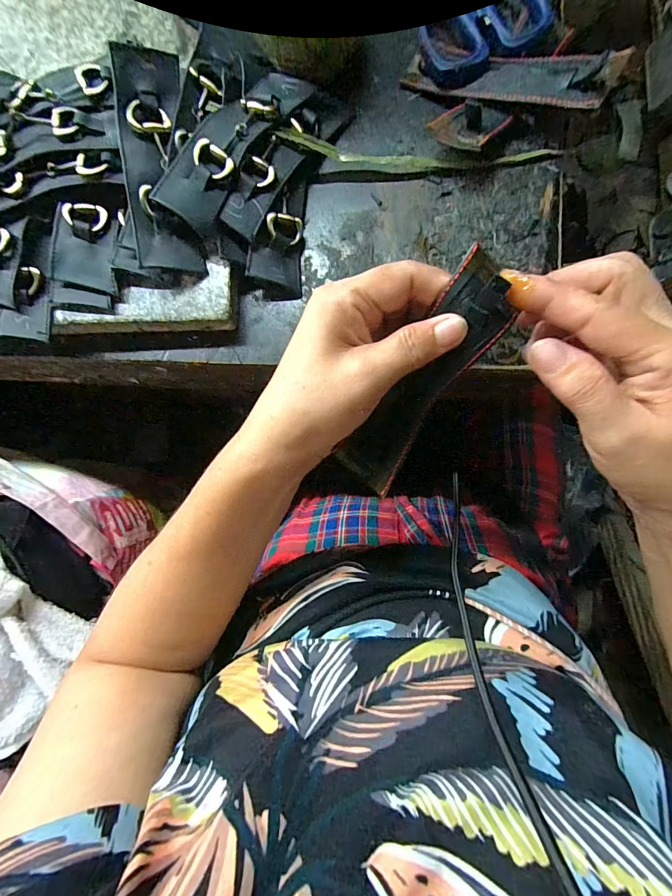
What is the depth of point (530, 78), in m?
0.238
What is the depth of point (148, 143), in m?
0.232
